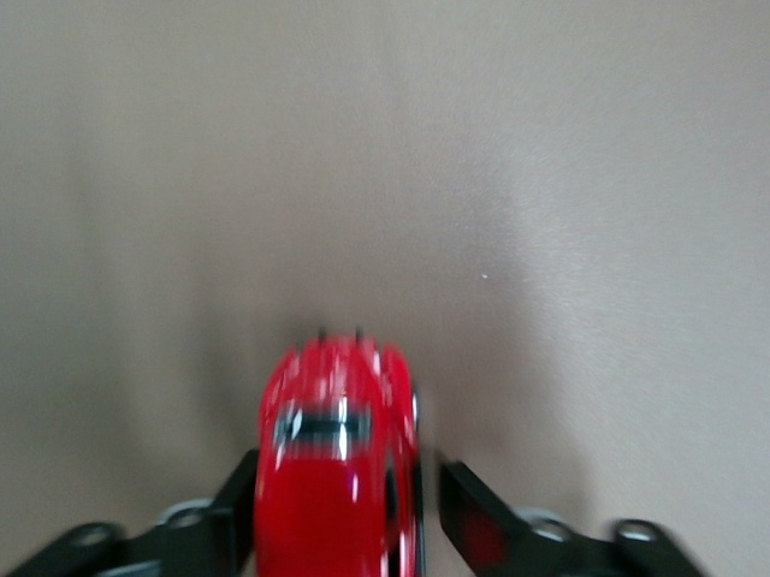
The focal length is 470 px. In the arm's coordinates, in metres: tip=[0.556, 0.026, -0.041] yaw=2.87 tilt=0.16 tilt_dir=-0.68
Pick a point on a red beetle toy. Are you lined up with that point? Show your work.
Red beetle toy: pixel (338, 495)
Where the gripper would land: (359, 469)
Offset right in the picture ≈ 0.007 m (measured in the arm's xy plane; from this camera angle, the point appears left of the landing spot)
Offset up in the picture ≈ 0.016 m (measured in the arm's xy plane; from this camera angle, the point appears below the landing spot)
Picture right, in the arm's axes = (cos(yaw), sin(yaw)) = (cos(2.87), sin(2.87)) = (-0.963, 0.268)
Picture up, in the arm's axes = (-sin(yaw), cos(yaw)) = (-0.268, -0.963)
Move = offset right × picture right + offset up × picture up = 0.007 × (-0.963, 0.268) + 0.016 × (-0.268, -0.963) = (-0.011, -0.014) m
New position = tip + move = (0.556, 0.026) + (-0.011, -0.014) = (0.545, 0.012) m
Length of the move = √((-0.011)² + (-0.014)²) = 0.018 m
Lined up (within 0.02 m)? 0.018 < 0.02, so yes
